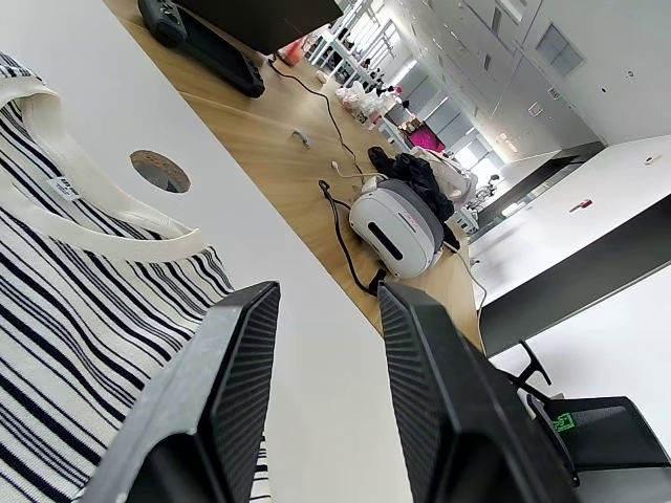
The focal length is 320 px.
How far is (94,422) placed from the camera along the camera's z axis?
14.3cm

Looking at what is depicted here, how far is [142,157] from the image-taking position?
27.6 cm

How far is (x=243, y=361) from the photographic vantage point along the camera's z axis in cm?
6.8

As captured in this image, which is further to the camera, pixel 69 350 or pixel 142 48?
pixel 142 48

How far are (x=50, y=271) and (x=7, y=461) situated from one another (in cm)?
9.3

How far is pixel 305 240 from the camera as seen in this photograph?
39.7cm

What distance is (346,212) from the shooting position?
0.560m

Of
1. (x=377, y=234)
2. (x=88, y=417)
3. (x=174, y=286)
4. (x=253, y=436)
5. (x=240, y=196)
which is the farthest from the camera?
(x=377, y=234)

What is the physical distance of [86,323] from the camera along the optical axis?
0.166 meters

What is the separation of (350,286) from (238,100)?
374 millimetres

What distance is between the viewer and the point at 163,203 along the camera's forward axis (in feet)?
0.854

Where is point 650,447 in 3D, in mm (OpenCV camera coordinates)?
(993, 555, 968)

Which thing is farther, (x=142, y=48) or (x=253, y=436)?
(x=142, y=48)

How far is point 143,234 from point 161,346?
0.284 ft

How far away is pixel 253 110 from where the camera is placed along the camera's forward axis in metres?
0.549

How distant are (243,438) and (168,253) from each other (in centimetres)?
19.7

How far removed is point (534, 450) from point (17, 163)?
0.281 meters

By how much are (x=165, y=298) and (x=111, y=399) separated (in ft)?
0.233

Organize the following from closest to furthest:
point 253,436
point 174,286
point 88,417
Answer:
1. point 253,436
2. point 88,417
3. point 174,286

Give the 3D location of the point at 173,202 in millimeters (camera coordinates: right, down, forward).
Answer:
(-135, -57, 270)

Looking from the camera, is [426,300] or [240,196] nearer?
[426,300]

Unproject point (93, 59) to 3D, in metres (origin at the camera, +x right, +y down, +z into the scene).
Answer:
(-0.235, -0.208, 0.309)

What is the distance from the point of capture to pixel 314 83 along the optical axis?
3.698ft
